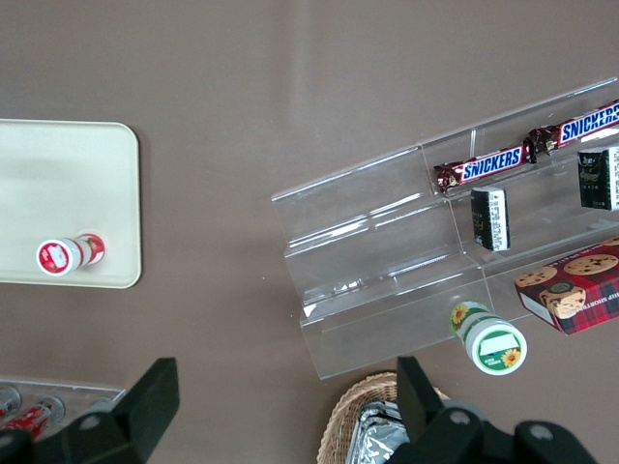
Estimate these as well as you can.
From this vantage point, how far off is pixel (230,222)? Answer: 59.8 centimetres.
Tell me the distance from the viewpoint to pixel (330,413). Answer: 63.6 centimetres.
How far away from the viewer does pixel (115,286) sit? Answer: 61.9 centimetres.
